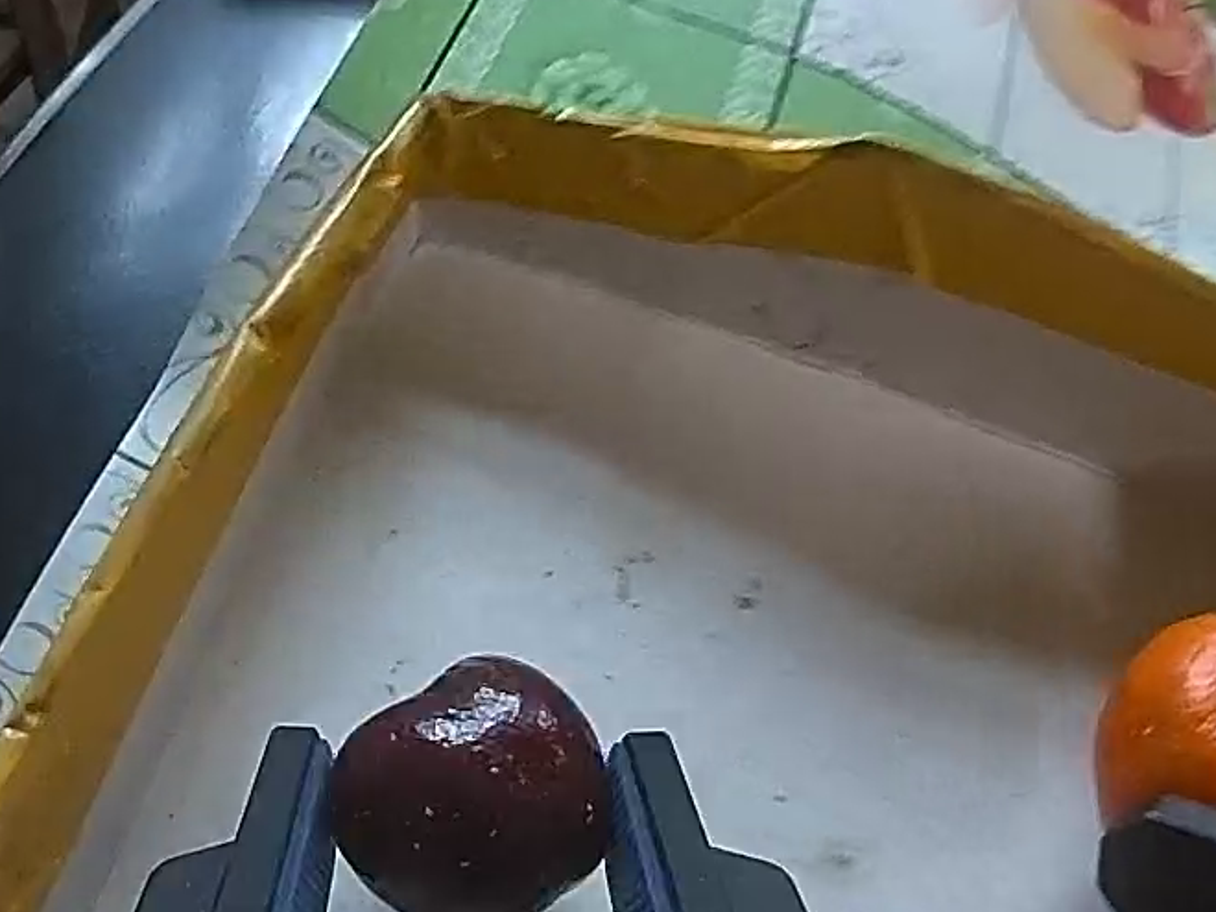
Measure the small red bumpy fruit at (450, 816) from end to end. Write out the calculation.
Actual span ≈ 2.8 cm
Endpoints: (358, 876), (590, 728)
Span in the image = √((590 - 358)² + (876 - 728)²) = 275 px
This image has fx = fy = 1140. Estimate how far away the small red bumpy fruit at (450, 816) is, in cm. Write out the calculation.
Depth = focal length · actual span / span in the image = 1140 · 2.8 / 275 = 11.6 cm
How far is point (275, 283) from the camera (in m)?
0.14
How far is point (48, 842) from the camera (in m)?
0.11
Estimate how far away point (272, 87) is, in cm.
22.2
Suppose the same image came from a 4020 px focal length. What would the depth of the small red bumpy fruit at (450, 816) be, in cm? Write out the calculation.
Depth = focal length · actual span / span in the image = 4020 · 2.8 / 275 = 40.9 cm
